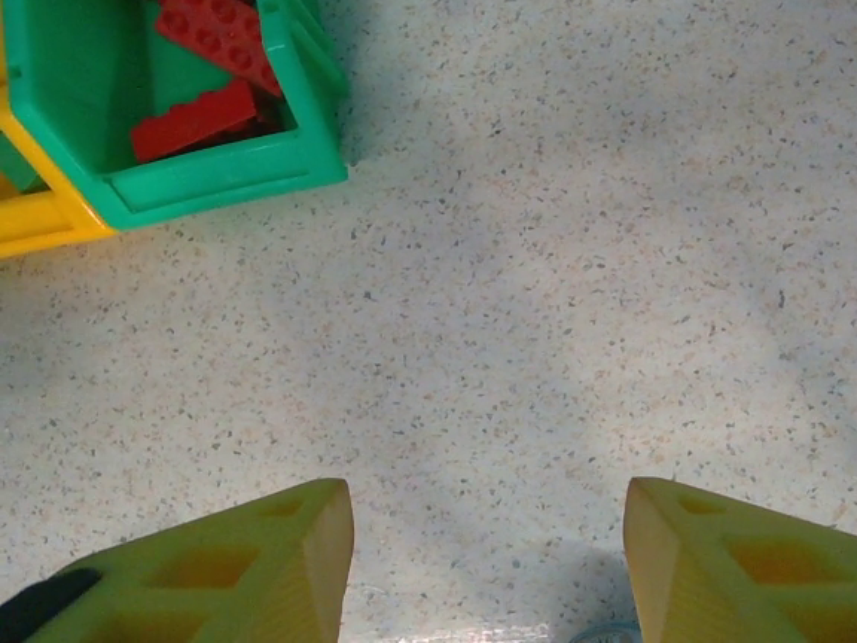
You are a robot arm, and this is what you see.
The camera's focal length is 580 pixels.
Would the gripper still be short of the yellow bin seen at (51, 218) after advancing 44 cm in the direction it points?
No.
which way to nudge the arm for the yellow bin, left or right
left
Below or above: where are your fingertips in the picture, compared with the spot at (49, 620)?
Above.
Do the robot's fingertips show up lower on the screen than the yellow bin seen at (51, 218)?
Yes.
